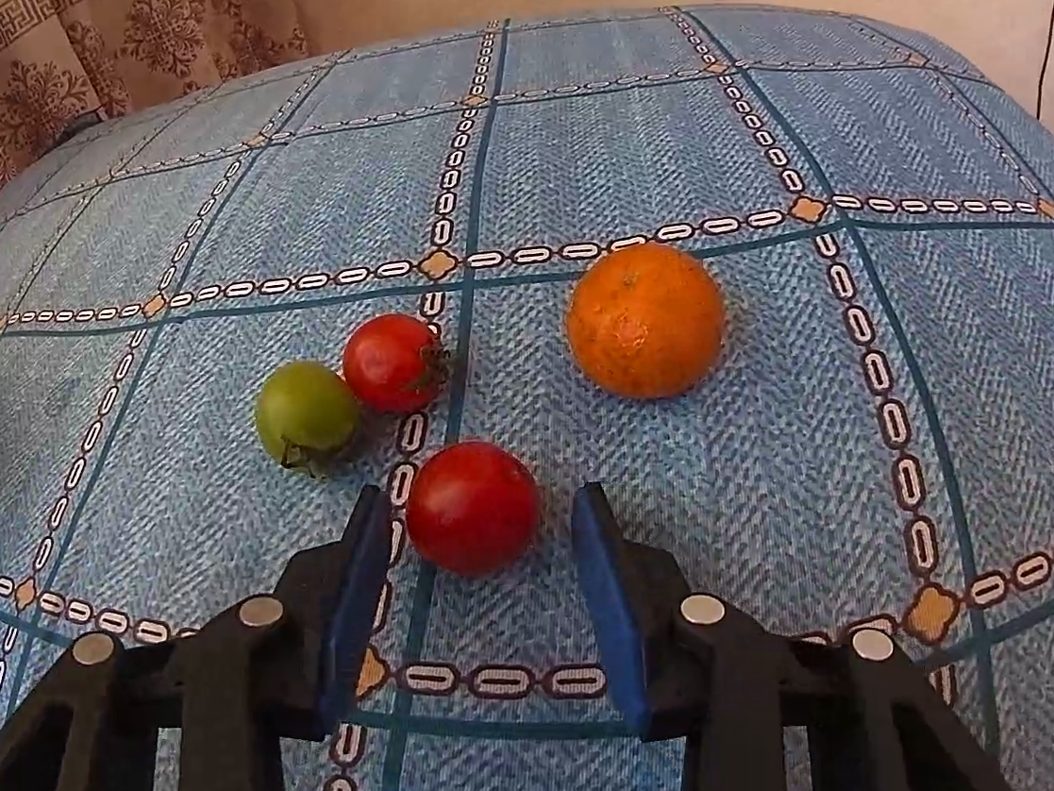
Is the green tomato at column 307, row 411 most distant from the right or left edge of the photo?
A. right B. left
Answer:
A
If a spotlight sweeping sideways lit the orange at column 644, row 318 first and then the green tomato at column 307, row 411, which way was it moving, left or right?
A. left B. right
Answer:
A
